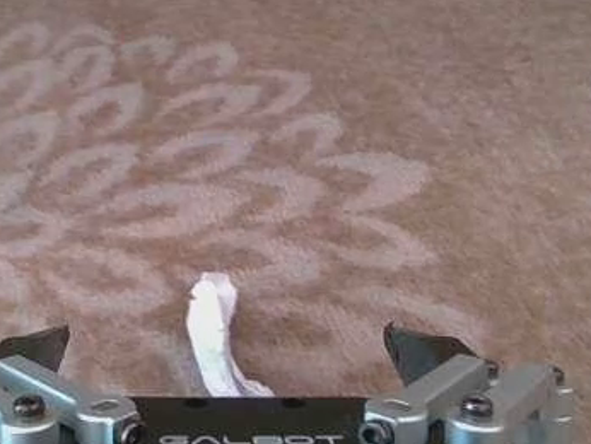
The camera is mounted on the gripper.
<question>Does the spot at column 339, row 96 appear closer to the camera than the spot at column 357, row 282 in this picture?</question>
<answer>no</answer>
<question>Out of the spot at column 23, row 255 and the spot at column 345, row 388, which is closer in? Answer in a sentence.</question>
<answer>In the comparison between the spot at column 23, row 255 and the spot at column 345, row 388, the closer to the camera is the spot at column 345, row 388.</answer>
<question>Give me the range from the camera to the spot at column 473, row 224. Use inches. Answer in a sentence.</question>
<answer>The spot at column 473, row 224 appears at a camera distance of 12in.</answer>
